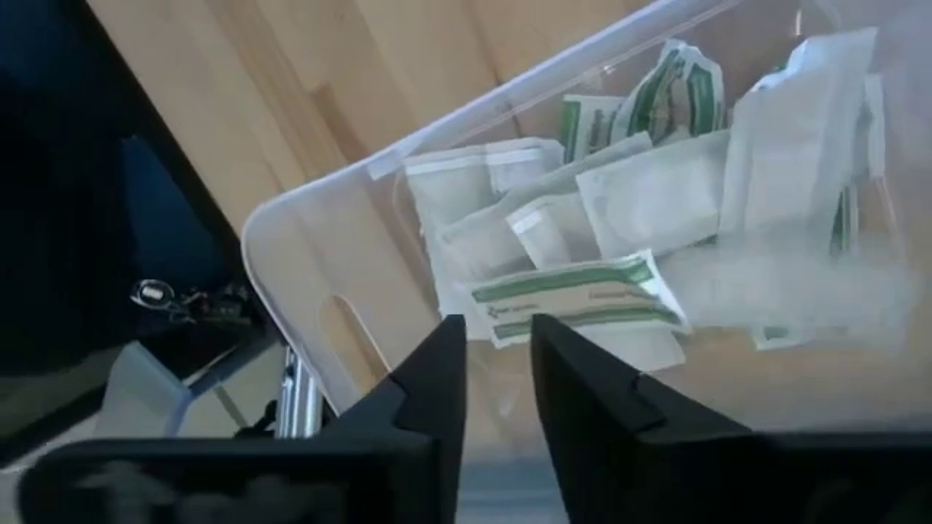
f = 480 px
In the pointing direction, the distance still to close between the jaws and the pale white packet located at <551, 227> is 3.2in.
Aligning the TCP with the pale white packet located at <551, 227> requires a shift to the right.
